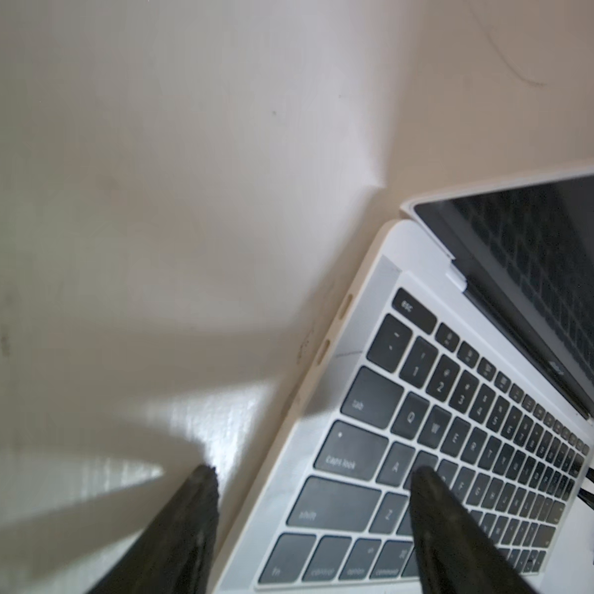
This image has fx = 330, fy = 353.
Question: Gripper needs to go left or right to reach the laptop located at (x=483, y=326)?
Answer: I'm going with right.

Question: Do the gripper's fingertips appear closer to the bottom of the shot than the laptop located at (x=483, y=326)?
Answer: Yes.

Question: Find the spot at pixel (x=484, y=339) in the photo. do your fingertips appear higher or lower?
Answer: In the photo, the fingertips appear lower than the spot at pixel (x=484, y=339).

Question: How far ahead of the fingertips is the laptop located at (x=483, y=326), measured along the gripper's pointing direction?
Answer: 6.5 centimeters forward.

